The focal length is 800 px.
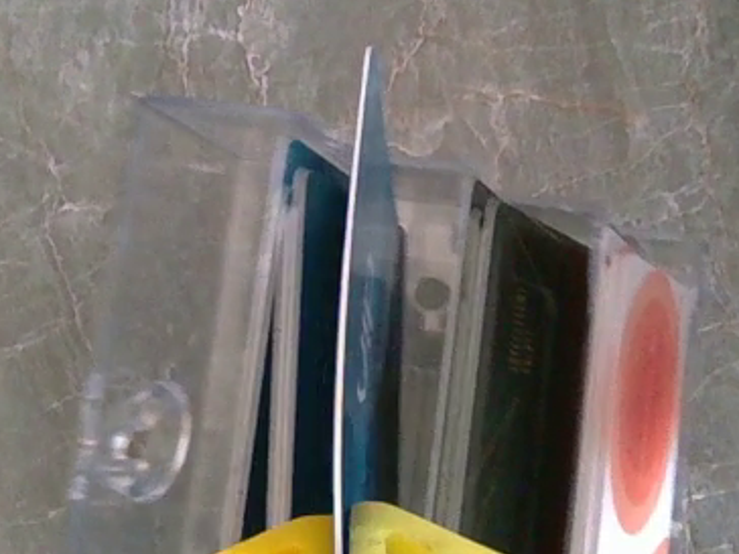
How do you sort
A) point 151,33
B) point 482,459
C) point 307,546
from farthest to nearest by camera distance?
point 151,33 > point 482,459 > point 307,546

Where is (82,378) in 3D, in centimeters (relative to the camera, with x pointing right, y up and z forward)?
(-7.6, -2.7, 21.1)

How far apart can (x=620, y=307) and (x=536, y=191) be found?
2.11 inches

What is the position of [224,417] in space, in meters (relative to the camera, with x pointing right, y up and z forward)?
(-0.037, -0.036, 0.205)

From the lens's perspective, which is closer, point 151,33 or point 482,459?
point 482,459

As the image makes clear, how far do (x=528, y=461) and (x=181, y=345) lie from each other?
10.3 cm

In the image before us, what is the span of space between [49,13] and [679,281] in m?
0.18

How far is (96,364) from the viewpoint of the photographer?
211 millimetres

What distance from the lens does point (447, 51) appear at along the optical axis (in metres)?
0.21

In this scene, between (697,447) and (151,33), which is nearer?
(697,447)

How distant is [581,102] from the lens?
0.20 m

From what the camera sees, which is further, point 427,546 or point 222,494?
point 222,494

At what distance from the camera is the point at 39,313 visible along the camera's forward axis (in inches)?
8.43

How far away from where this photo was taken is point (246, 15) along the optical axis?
0.706 ft

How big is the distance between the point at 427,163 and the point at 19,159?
114mm

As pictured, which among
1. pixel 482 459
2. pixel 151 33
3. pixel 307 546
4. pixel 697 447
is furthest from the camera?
pixel 151 33

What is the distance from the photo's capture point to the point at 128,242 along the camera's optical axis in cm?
21.3

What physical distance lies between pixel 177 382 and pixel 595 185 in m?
0.12

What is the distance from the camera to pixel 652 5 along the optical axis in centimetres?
20.2

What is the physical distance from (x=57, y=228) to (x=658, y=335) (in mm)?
156

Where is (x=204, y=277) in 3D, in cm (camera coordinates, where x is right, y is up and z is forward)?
(-4.4, 0.0, 20.9)

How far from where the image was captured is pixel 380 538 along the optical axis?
82 millimetres

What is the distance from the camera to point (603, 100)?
7.92 inches
